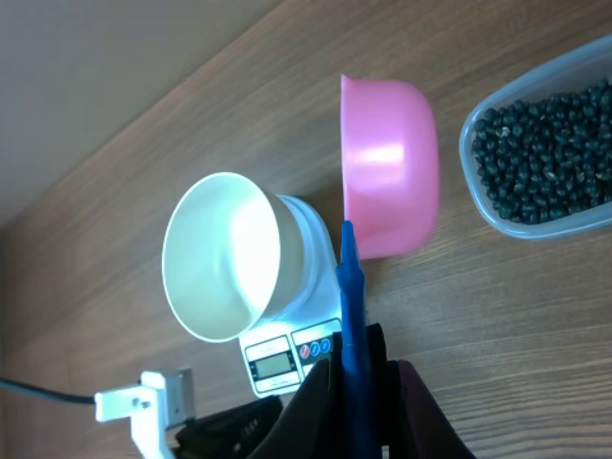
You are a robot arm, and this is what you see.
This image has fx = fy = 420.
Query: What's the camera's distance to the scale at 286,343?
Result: Estimated at 45.5 cm.
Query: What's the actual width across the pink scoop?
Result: About 3.3 cm.
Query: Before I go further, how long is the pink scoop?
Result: 6.3 cm.
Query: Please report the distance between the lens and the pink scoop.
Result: I'd estimate 13.7 cm.
